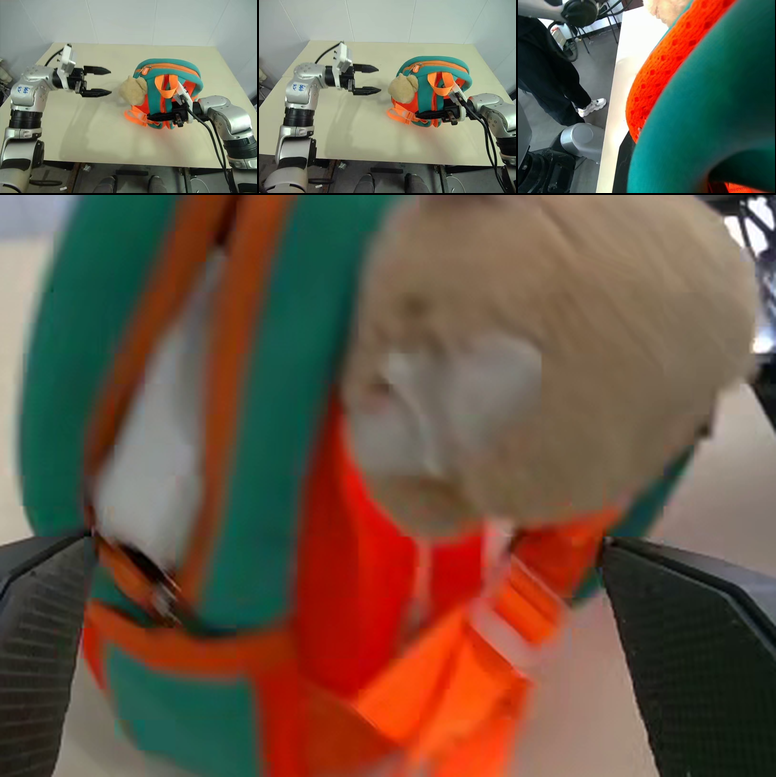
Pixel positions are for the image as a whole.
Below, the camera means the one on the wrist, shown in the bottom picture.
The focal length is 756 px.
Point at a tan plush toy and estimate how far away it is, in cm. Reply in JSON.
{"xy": [546, 352], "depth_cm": 11.9}
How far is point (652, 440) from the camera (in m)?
0.128
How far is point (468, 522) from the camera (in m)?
0.143
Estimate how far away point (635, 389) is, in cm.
12.1
